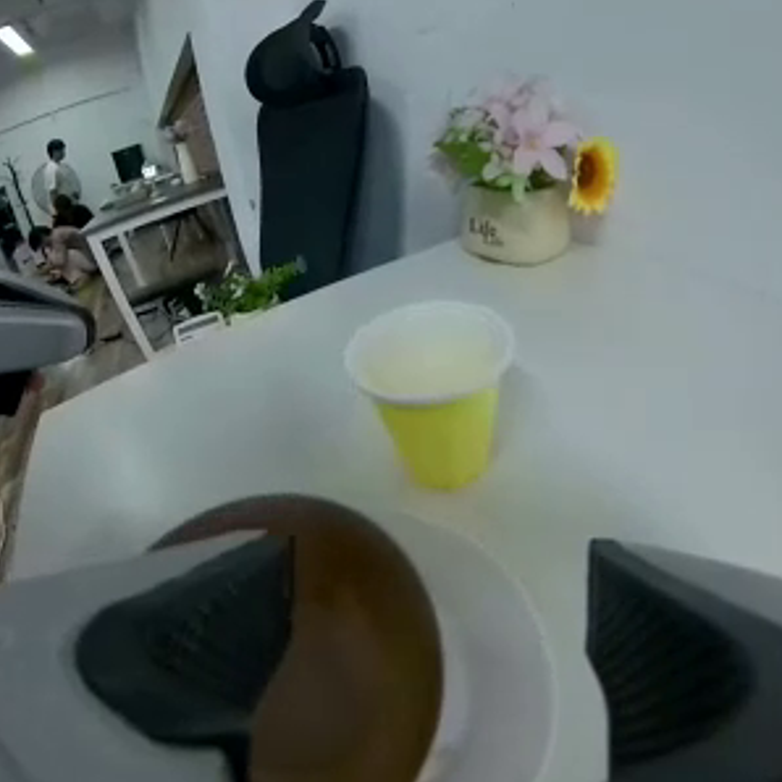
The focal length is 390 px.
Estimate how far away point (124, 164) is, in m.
3.531
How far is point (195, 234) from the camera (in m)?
3.656
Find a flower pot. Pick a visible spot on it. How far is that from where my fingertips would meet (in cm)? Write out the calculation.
Where the fingertips would meet: at (413, 531), depth ≈ 10.7 cm
Flower pot: at (526, 232), depth ≈ 40.0 cm
Ahead = object depth - fingertip depth = 40.0 - 10.7 = 29.3 cm
Right of the fingertips ≈ 9.9 cm
Down from the fingertips ≈ -17.1 cm
Total distance = √(ahead² + right² + down²) = √(29.3² + 9.9² + (-17.1)²) = 35.3 cm
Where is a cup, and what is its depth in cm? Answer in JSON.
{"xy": [426, 363], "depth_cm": 19.3}
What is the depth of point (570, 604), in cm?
14.0
